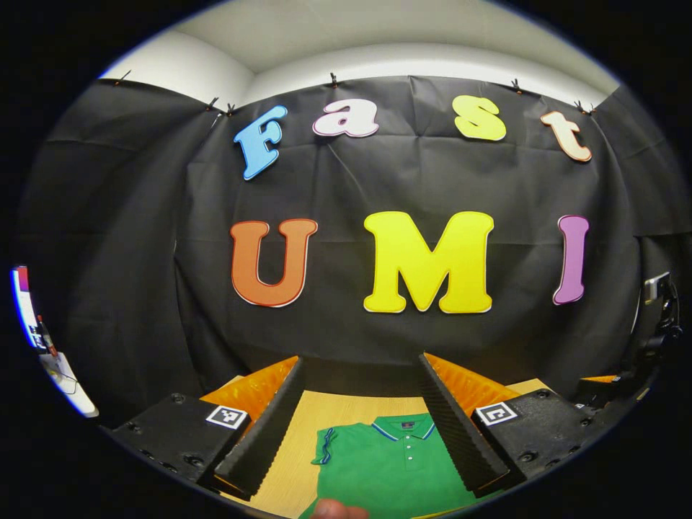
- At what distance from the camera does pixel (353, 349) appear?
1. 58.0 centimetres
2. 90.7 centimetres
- 1
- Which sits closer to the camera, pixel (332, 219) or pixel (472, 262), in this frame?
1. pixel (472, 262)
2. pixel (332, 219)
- 1
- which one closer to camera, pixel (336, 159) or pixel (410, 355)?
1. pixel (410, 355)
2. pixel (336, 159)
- 1
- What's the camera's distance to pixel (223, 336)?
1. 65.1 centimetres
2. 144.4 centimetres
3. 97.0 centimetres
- 1
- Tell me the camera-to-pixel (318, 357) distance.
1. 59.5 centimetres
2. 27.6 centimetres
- 1
